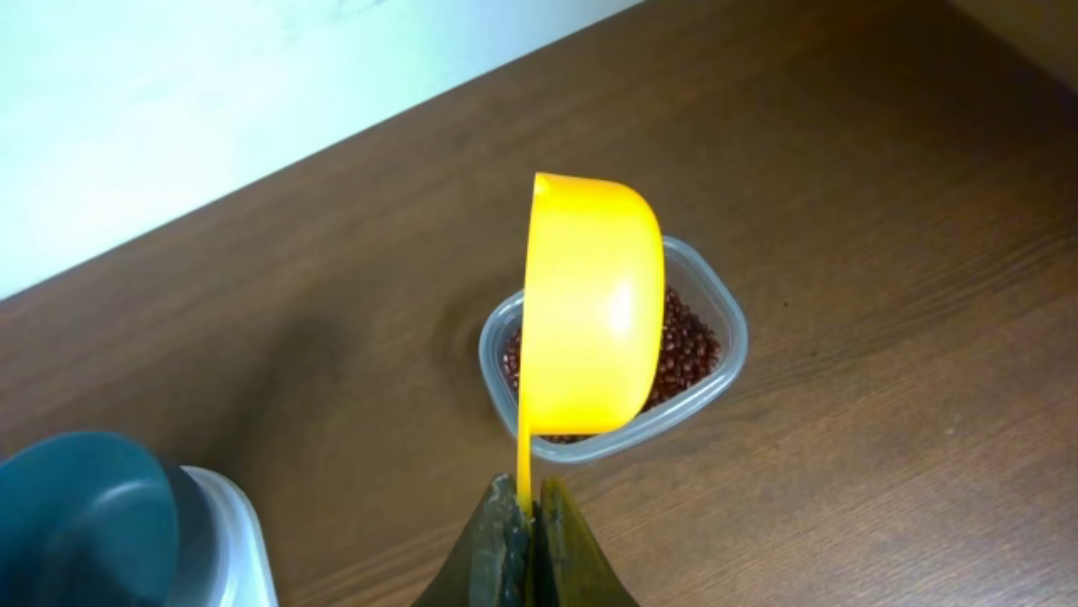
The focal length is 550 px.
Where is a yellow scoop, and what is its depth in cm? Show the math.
Location: (593, 275)
Endpoints: (523, 342), (657, 349)
Span in the image = sqrt((657 - 523)**2 + (349 - 342)**2) = 134 px
Physical span ~ 2.6 cm
Depth = focal length * physical span / span in the image = 550 * 2.6 / 134 = 10.7 cm
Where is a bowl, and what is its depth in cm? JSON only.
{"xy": [694, 280], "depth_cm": 36.3}
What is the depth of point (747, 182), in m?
0.46
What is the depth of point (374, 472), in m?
0.40
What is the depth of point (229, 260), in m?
0.52
